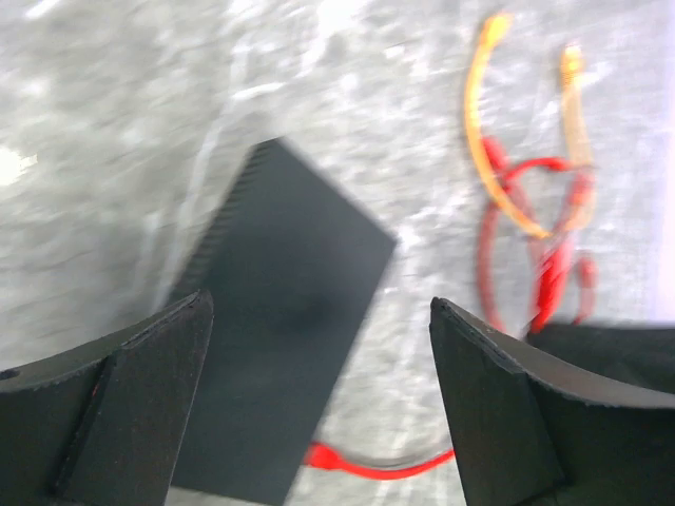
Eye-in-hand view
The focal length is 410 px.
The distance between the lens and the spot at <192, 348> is 131 millimeters.
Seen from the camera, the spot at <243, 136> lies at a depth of 210 millimeters.
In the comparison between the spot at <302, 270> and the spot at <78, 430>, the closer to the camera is the spot at <78, 430>.
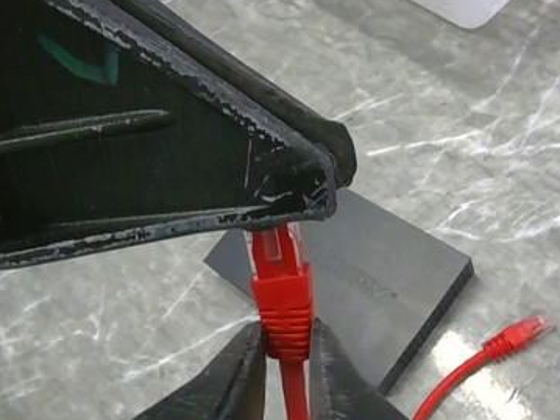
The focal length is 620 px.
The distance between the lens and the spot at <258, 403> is 123 millimeters.
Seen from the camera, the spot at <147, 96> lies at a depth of 123 millimeters.
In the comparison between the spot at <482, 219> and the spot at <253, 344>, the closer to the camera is the spot at <253, 344>.
